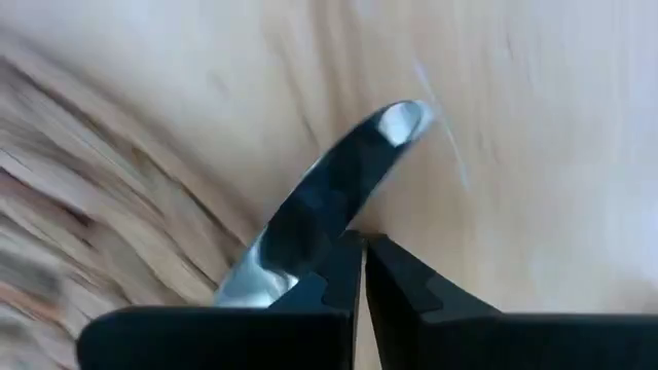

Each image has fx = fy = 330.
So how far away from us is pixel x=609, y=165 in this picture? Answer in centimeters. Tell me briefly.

Around 12.6 cm.

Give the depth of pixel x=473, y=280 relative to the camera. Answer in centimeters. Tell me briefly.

It's 13.6 cm away.

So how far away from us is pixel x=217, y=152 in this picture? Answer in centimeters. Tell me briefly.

Somewhere near 11.8 cm.

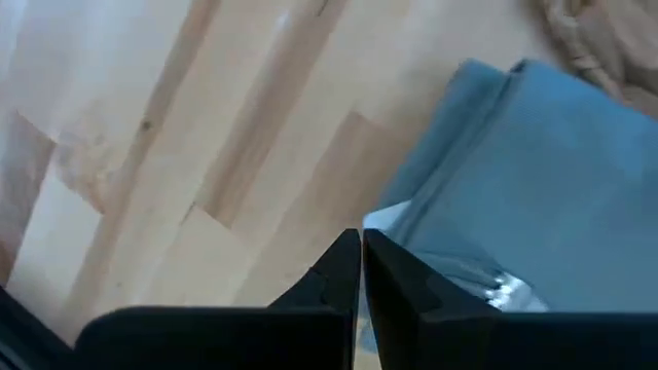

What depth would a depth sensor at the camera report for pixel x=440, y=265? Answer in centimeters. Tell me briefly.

Its depth is about 12.1 cm.

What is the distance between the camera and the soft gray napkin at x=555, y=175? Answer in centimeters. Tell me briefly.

It's about 10.9 cm away.

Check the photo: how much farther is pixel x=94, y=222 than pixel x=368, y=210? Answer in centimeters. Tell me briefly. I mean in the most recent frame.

4.8 cm, approximately.

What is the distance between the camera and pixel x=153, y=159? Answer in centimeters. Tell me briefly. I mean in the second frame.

The depth is 18.6 cm.

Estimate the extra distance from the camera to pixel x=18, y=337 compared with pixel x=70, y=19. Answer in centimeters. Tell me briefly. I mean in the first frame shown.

2.6 cm.

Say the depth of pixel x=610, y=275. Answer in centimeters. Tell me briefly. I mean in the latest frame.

Roughly 11.1 cm.

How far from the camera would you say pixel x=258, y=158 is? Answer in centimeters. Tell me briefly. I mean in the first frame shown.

About 11.9 cm.

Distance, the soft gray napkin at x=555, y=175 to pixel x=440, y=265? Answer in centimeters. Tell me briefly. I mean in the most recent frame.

Around 4.9 cm, point to point.

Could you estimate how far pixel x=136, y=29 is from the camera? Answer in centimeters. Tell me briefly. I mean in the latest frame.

Its depth is about 17.5 cm.

